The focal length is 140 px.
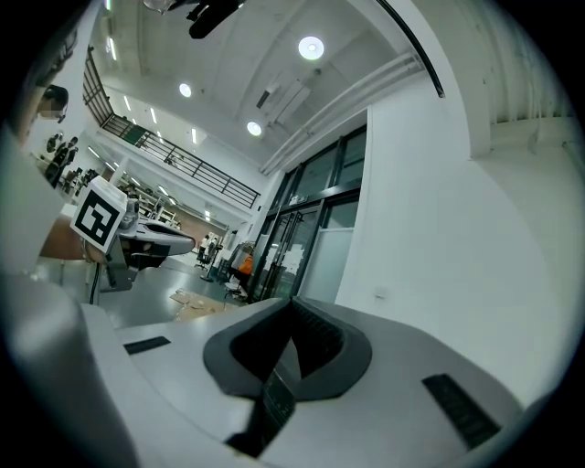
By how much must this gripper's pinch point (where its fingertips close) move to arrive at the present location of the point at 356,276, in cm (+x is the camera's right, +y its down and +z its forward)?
(56.5, 34.6, 98.4)

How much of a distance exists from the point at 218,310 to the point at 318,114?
15.523ft

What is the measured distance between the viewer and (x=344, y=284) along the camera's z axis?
3.767 feet

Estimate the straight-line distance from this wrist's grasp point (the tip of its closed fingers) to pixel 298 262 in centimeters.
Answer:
225.6

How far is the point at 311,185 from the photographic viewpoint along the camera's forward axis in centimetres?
328.6

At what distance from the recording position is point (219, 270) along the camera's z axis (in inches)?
161.51

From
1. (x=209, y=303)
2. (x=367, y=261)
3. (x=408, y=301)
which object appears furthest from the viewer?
(x=209, y=303)

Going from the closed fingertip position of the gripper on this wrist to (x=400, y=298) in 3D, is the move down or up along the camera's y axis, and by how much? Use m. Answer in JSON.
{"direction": "down", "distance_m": 0.417}

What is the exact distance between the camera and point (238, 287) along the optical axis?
129.27 inches

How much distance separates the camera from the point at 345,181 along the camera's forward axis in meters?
2.333

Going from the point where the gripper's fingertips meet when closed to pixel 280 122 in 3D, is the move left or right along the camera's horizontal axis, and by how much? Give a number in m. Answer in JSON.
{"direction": "left", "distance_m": 0.381}

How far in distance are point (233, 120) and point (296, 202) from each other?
13.890 ft

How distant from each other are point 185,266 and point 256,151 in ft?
16.238

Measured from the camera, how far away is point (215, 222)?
6300mm

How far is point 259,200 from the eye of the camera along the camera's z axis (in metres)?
5.167

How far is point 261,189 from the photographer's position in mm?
5631

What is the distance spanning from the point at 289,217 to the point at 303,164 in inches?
82.81

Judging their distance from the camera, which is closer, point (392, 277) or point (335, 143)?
point (392, 277)

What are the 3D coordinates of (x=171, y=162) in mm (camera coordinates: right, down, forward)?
(-4134, -2332, 3485)

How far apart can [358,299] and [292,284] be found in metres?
1.273

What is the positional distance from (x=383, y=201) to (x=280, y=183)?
421.0 cm

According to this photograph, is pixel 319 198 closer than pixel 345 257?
No

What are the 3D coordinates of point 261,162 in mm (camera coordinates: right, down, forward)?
(-1271, -2840, 5291)

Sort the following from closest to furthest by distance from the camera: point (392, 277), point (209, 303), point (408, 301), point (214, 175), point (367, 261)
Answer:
point (408, 301) → point (392, 277) → point (367, 261) → point (209, 303) → point (214, 175)

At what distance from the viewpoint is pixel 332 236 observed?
1981 mm

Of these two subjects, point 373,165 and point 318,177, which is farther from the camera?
point 318,177

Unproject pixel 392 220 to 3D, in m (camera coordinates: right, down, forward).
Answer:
(0.855, -0.083, 1.020)
